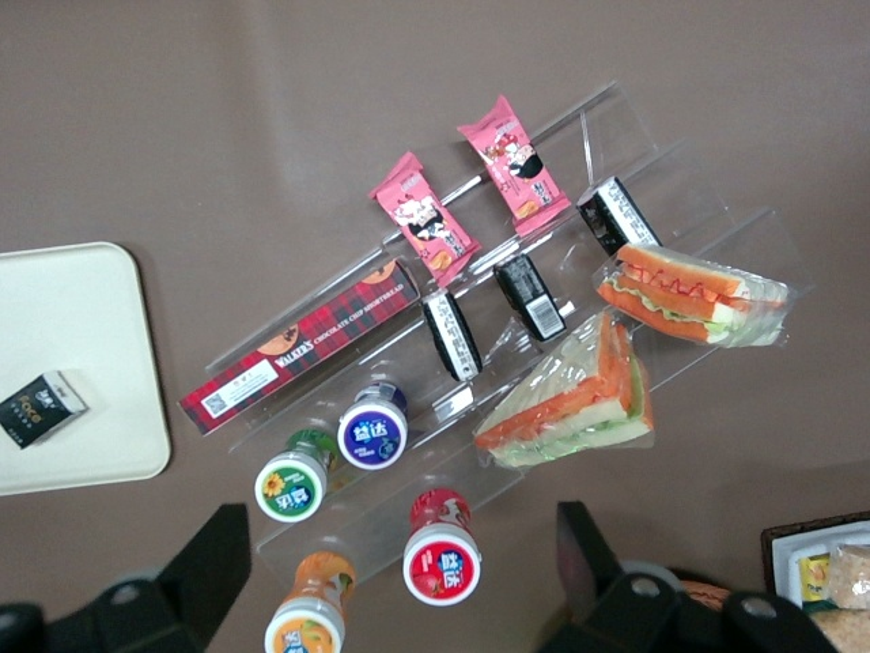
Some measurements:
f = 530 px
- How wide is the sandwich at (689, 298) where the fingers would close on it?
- Something like 5.4 centimetres.
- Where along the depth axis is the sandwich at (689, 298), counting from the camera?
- Approximately 35.4 centimetres.
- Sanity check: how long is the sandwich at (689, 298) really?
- around 14.4 centimetres
